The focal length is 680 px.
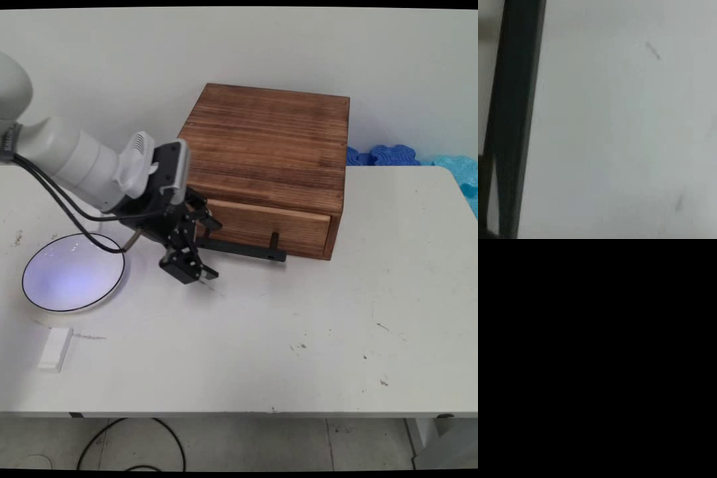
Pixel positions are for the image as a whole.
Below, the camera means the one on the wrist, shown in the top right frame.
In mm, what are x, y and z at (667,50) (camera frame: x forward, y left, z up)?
(317, -32, 32)

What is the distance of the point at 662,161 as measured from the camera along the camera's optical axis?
0.303 metres

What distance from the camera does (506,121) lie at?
23.9cm

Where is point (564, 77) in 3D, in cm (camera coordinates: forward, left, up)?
(31.7, 1.5, 2.0)

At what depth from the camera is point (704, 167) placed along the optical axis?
0.989ft

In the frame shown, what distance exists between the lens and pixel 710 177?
300 mm

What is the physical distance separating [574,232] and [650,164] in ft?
0.146

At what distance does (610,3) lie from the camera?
0.325m

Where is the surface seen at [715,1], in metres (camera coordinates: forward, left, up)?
(0.322, -0.054, 0.055)

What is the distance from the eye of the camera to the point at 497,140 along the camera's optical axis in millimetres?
238

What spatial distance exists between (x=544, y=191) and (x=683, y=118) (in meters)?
0.069

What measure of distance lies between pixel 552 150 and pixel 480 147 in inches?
1.28

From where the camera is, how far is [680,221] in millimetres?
296

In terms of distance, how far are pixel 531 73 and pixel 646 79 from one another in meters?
0.083

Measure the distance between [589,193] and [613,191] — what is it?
0.011 meters

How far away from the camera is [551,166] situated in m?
0.306

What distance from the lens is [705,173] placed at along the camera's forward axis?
0.987ft

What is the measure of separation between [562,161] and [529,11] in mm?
83
